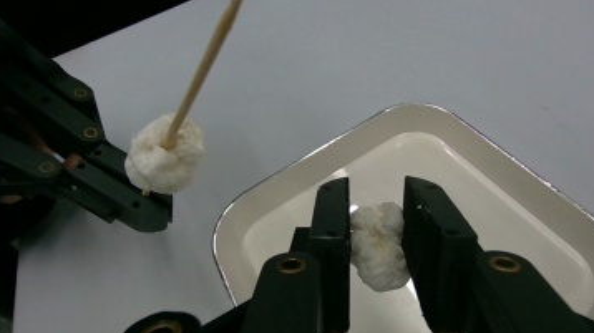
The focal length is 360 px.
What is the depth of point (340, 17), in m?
0.331
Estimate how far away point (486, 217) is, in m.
0.179
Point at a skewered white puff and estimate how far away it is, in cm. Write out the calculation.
Pixel: (377, 221)
Edges: (373, 205), (382, 291)
Size in the image = √((382 − 373)² + (291 − 205)²) = 86 px
Real size ≈ 2.2 cm
Distance = focal length × real size ÷ size in the image = 360 × 2.2 ÷ 86 = 9.2 cm
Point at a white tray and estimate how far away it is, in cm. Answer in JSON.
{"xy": [415, 141], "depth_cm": 21.9}
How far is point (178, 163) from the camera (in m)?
0.125
